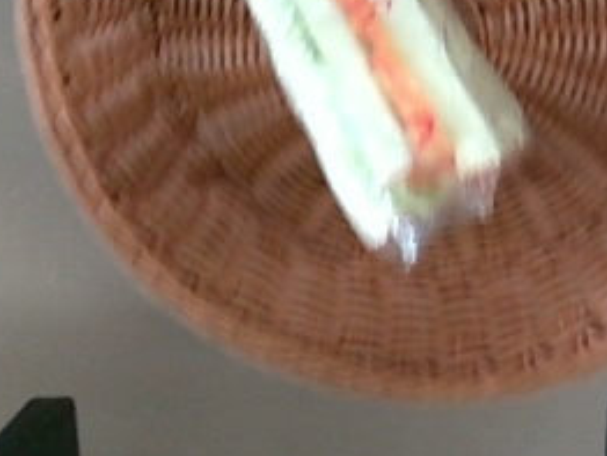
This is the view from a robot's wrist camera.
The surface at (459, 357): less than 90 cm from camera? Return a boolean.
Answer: true
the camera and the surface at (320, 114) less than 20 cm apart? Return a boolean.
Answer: false
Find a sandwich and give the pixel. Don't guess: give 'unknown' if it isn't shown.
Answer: (364, 56)
